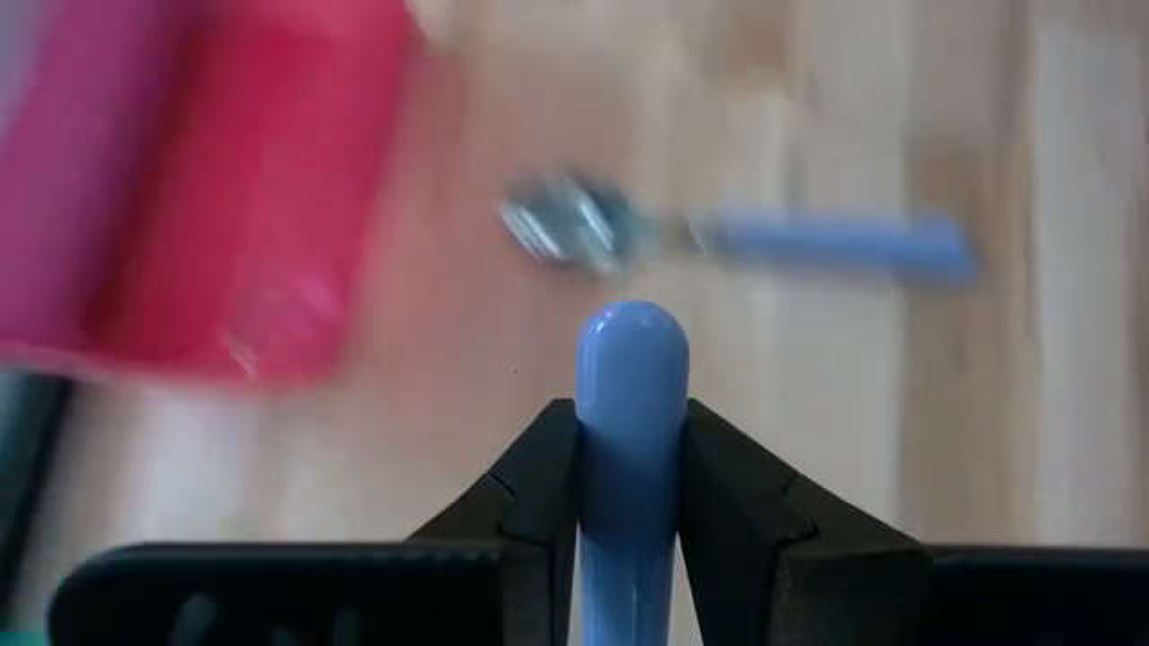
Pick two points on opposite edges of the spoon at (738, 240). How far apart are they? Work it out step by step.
Real size ≈ 17.0 cm
Edges: (501, 214), (973, 267)
Apparent size = √((973 - 501)² + (267 - 214)²) = 475 px
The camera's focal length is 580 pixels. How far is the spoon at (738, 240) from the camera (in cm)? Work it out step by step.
Distance from the camera = focal length · real size / apparent size = 580 · 17.0 / 475 = 20.8 cm
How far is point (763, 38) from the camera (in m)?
0.235
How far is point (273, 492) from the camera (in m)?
0.224
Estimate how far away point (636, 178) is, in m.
0.230
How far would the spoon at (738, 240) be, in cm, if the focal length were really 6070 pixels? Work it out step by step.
Distance from the camera = focal length · real size / apparent size = 6070 · 17.0 / 475 = 217.2 cm
